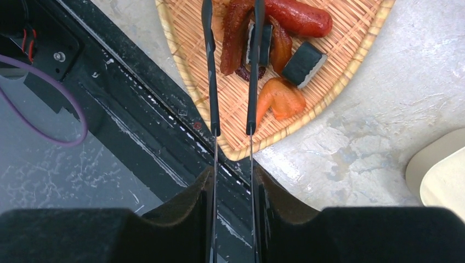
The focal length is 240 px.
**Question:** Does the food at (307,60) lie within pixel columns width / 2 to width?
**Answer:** yes

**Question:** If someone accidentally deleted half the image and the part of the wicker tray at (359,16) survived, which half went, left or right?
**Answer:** left

